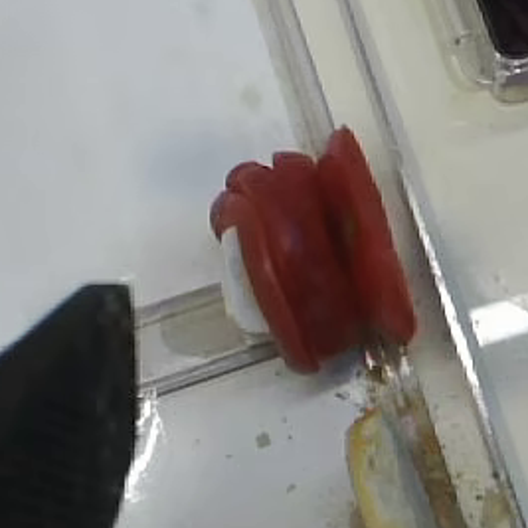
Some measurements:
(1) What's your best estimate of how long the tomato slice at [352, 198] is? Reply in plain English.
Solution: Measured along its longest side, the tomato slice at [352, 198] is about 7.8 cm.
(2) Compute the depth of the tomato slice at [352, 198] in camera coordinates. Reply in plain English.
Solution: The distance between the camera and the tomato slice at [352, 198] comes out to 33.9 cm.
